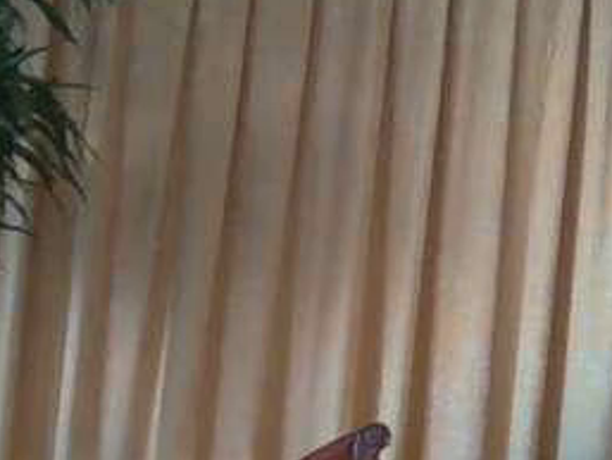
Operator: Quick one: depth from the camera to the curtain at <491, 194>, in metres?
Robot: It's roughly 2.468 m from the lens.
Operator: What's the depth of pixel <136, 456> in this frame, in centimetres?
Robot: 249.4 cm from the camera.
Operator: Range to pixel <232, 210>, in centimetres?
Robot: I'd estimate 254.4 cm.
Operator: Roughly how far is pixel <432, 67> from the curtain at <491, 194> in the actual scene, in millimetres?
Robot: roughly 372 mm
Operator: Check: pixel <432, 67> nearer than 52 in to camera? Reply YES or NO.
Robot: NO
